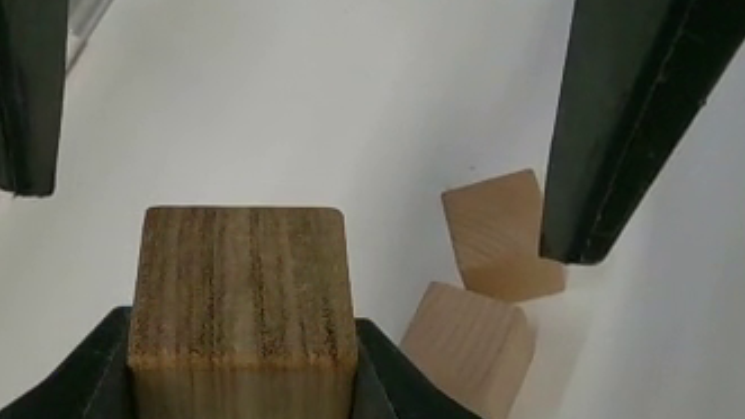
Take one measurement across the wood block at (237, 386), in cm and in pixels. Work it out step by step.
True span: about 2.9 cm
Edge pixels: (133, 386), (352, 386)
Span in the image = 352 - 133 = 219 px
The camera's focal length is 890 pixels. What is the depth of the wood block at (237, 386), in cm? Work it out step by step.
Distance from the camera = focal length * true span / span in the image = 890 * 2.9 / 219 = 11.8 cm
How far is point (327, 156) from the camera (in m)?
0.345
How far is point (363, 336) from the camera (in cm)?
13.3
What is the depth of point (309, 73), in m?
0.372
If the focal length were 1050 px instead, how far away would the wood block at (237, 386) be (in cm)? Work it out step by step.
Distance from the camera = focal length * true span / span in the image = 1050 * 2.9 / 219 = 13.9 cm
